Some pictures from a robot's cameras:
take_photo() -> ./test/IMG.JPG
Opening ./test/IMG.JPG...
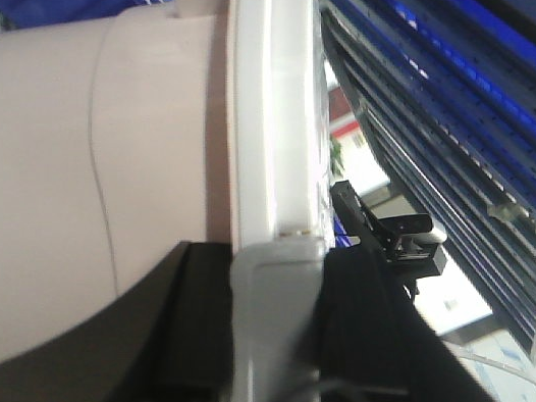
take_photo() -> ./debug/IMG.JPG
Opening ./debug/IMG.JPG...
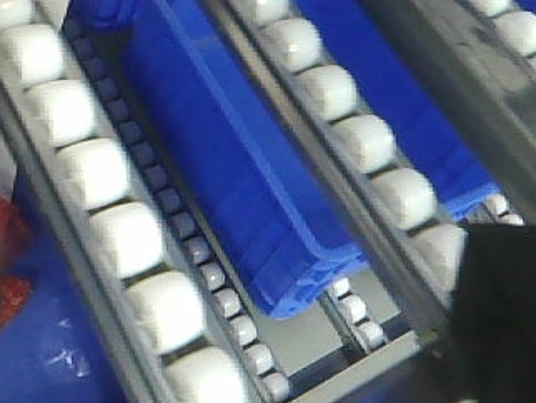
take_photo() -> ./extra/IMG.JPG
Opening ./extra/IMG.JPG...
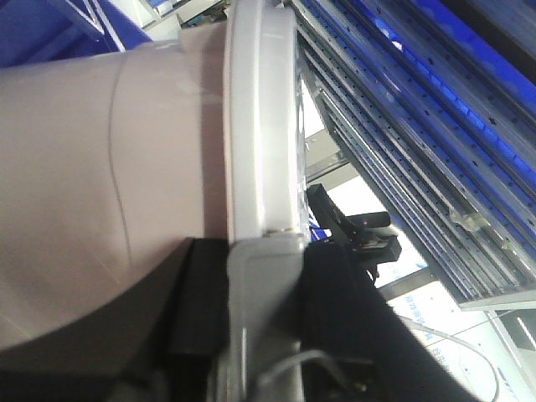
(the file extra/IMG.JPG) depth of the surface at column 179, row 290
That's 0.089 meters.
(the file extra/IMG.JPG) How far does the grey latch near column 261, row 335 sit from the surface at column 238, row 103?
I get 0.053 meters.
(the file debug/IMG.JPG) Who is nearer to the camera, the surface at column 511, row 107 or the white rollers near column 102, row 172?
That would be the white rollers near column 102, row 172.
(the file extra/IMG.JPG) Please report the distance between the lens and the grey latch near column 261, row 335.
I'd say 0.092 meters.
